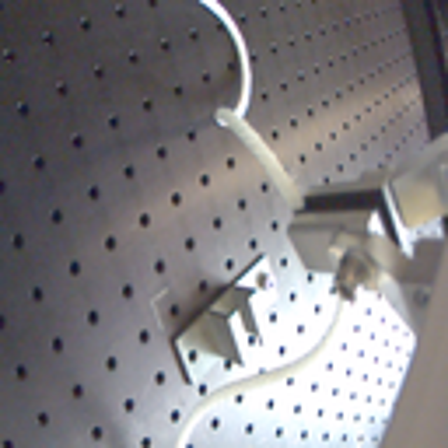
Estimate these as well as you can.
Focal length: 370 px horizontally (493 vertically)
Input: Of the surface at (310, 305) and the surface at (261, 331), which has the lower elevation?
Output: It's the surface at (310, 305).
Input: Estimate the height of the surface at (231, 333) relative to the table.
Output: It's 2.7 cm up.
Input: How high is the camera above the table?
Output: The camera is at 21.0 cm.
